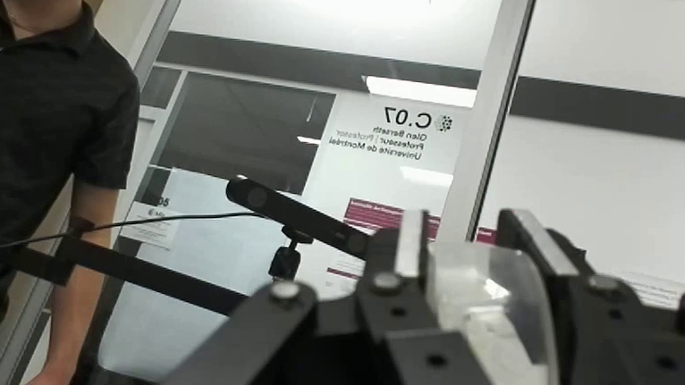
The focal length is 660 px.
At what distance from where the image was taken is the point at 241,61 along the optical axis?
280.5cm

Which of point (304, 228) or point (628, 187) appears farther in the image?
point (628, 187)

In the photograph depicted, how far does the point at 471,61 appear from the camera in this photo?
2.487 m

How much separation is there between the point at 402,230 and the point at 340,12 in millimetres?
2639

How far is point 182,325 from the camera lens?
264.8cm

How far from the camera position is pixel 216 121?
2779mm

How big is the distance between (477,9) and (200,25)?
120.1 centimetres

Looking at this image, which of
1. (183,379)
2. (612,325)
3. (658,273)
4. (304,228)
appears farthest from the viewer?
(658,273)

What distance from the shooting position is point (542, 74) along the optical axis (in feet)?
6.756

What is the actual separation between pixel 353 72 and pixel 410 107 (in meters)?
0.285

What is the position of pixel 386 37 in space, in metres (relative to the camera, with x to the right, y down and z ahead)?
(0.176, -0.617, 2.610)

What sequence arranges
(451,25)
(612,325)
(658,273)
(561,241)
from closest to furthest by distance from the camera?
(612,325) < (561,241) < (658,273) < (451,25)

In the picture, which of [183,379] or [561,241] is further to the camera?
[561,241]

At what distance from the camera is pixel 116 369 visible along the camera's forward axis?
2.707m

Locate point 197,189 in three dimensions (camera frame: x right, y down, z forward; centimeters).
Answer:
(-60.0, -1.1, 269.8)

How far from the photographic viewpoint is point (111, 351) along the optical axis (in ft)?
8.952

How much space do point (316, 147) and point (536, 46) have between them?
3.096 feet

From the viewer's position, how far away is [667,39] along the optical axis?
1963 mm

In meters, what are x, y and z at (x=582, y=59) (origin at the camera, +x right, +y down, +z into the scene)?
(0.742, -0.413, 2.032)

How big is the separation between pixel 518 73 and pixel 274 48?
1112 mm

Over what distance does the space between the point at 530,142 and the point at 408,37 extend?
0.783m

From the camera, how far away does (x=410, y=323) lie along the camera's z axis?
117mm

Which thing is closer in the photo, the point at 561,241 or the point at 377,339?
the point at 377,339
